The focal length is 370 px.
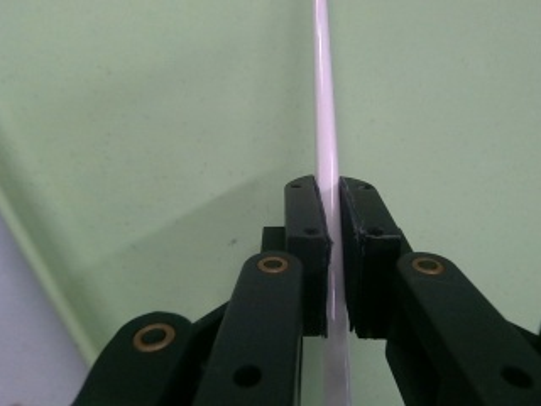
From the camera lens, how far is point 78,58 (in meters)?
0.121

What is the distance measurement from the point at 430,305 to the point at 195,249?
0.070m

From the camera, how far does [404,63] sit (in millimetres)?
148

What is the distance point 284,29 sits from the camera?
0.141 metres

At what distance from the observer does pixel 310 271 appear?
0.078 metres

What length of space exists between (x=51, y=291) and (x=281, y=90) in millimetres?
95

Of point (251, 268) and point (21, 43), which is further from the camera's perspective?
point (21, 43)

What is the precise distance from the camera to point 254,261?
75mm

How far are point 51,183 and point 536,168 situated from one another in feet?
0.573

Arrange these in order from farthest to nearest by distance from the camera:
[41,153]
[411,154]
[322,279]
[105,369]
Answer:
1. [411,154]
2. [41,153]
3. [322,279]
4. [105,369]

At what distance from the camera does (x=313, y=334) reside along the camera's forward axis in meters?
0.080

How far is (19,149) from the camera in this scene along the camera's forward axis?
10.9cm

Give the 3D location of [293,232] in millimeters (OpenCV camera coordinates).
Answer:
(5, 6, 79)

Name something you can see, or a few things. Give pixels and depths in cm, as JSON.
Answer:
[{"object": "tray floor", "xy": [480, 127], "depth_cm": 14.4}, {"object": "chopstick", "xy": [325, 119], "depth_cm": 13.0}]

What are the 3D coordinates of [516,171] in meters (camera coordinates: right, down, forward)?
(0.098, -0.012, 0.140)

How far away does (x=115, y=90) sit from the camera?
120mm

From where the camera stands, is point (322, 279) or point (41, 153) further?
point (41, 153)

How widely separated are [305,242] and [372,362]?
4.8cm
